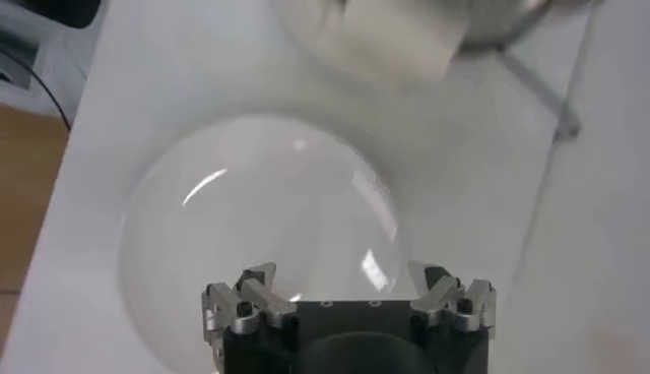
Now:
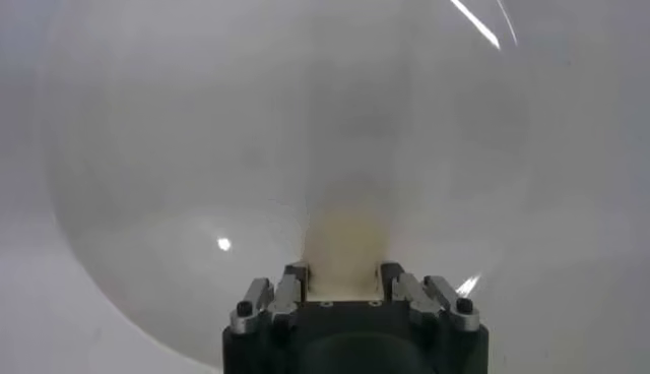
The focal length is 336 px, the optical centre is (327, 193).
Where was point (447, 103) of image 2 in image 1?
[353, 252]
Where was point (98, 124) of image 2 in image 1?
[158, 216]
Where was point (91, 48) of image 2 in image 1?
[171, 179]
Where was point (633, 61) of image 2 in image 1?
[465, 254]
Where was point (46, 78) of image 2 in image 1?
[142, 188]
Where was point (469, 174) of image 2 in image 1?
[356, 294]
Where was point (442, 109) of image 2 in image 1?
[349, 254]
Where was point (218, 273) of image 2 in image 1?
[193, 314]
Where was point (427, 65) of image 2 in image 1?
[346, 229]
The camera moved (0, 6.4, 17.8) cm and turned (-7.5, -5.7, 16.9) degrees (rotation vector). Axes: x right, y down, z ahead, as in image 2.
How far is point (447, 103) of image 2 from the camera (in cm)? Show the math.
In image 1: (353, 252)
Lens distortion: small
Corrected for the turn = (353, 252) rotated by (7.5, 5.7, -16.9) degrees = (396, 194)
Disparity in y = 194 - 103 = 91 px
Pixels from centre = 194 - 193 = 1 px
Depth = (focal length * move down - pixels from centre * move ahead) / disparity = (336 * 6.4 - 1 * 17.8) / 91 = (2150.4 - 17.8) / 91 = 2132.6 / 91 = 23.4 cm
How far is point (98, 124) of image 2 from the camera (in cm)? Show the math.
In image 1: (158, 216)
Lens distortion: small
Corrected for the turn = (158, 216) rotated by (7.5, 5.7, -16.9) degrees = (206, 214)
Disparity in x = 206 - 98 = 108 px
Pixels from centre = 206 - 327 = -121 px
Depth = (focal length * move right - pixels from centre * move ahead) / disparity = (336 * 0 - (-121) * 17.8) / 108 = (0 - (-2153.8)) / 108 = 2153.8 / 108 = 19.9 cm
